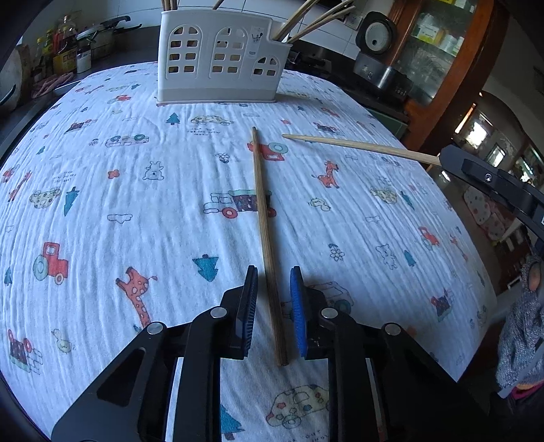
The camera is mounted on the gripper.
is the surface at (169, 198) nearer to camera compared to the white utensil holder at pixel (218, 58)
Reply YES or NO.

YES

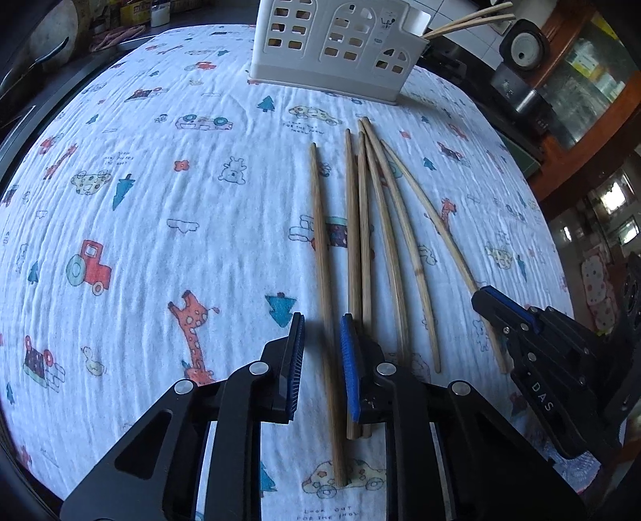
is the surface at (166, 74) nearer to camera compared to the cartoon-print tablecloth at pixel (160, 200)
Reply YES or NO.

NO

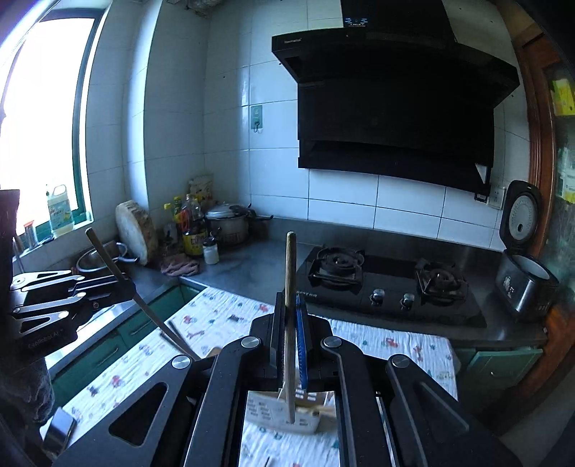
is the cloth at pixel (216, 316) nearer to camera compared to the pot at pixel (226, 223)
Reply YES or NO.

YES

